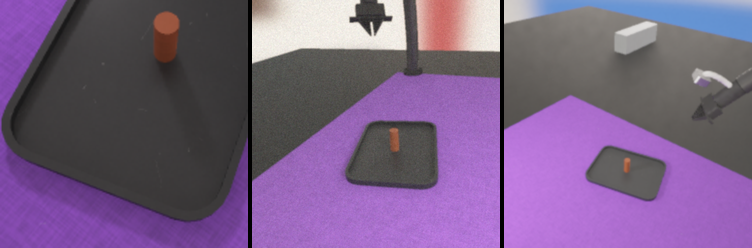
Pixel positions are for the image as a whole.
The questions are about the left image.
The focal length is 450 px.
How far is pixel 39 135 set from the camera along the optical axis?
39.2cm

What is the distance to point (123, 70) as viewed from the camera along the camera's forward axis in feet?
1.329

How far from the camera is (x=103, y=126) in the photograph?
0.391 m

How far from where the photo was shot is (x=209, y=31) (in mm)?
412

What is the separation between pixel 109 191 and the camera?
1.195ft

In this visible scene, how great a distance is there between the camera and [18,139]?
392 millimetres

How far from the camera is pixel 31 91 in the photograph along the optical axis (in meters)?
0.404

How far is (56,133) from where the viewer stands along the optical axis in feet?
1.285
